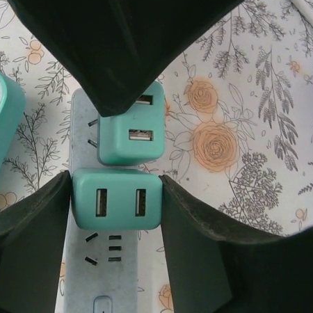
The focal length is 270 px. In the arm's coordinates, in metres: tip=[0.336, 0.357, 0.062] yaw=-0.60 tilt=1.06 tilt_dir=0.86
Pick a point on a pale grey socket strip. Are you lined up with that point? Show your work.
Pale grey socket strip: at (108, 270)
Going straight down, the gripper lands at: (113, 180)
Gap right in the image ~ -0.001 m
Gap up in the image ~ -0.050 m
Image right, in the arm's axes = (cos(yaw), sin(yaw)) = (cos(-0.60), sin(-0.60)) = (0.825, -0.565)
Image up, in the arm's axes = (-sin(yaw), cos(yaw)) = (0.565, 0.825)
Move = gap right * image right + gap up * image up = -0.001 * (0.825, -0.565) + (-0.050) * (0.565, 0.825) = (-0.029, -0.041) m
New position = tip + move = (0.336, 0.357) + (-0.029, -0.041) = (0.307, 0.316) m
Length of the move = sqrt((-0.029)**2 + (-0.041)**2) = 0.050 m
Lined up (within 0.02 m)? 0.050 >= 0.02, so no
